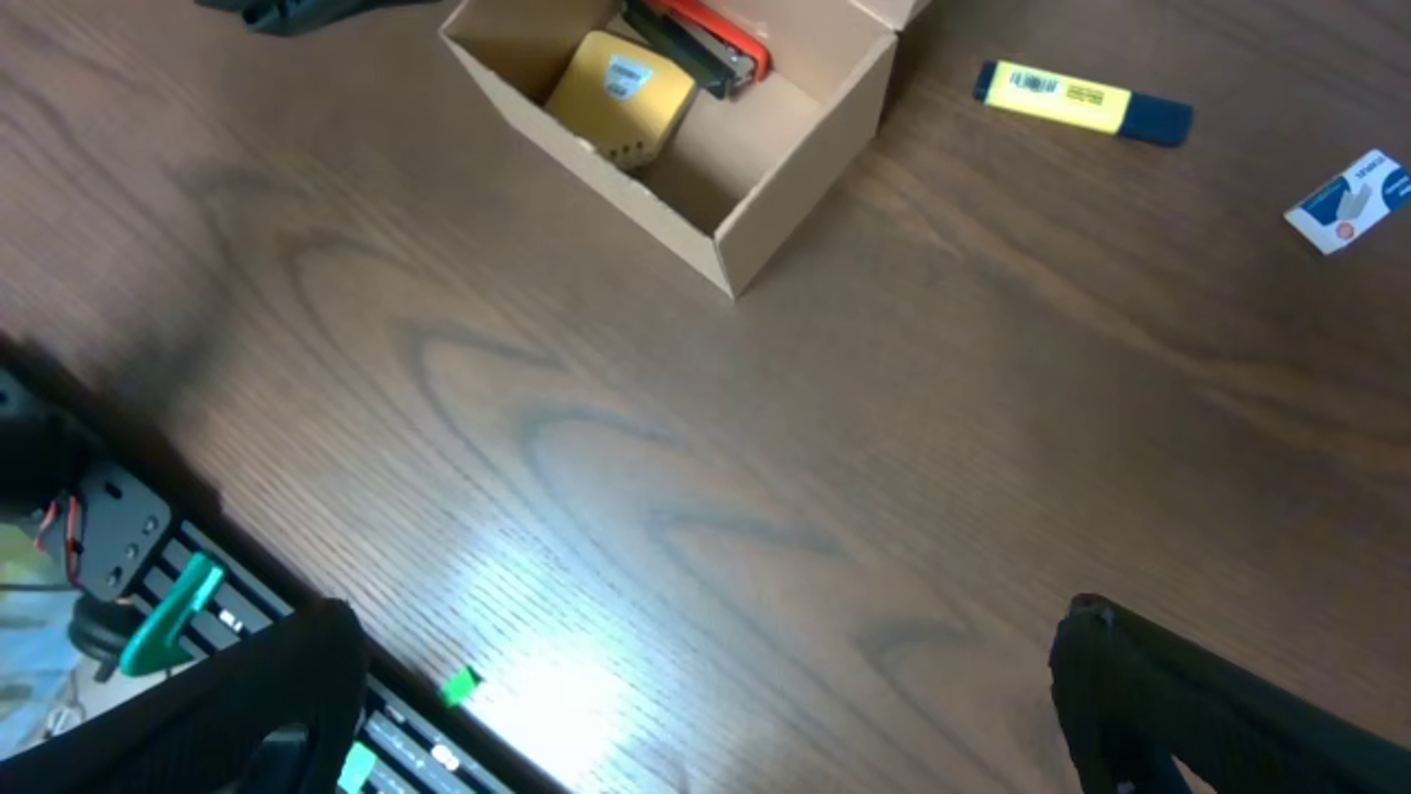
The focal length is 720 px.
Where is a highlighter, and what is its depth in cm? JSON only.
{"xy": [1037, 91], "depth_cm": 40.9}
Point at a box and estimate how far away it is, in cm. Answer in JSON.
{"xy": [733, 133], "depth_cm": 44.2}
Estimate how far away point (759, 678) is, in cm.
39.7
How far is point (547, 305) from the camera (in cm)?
44.6
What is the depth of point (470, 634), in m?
0.423
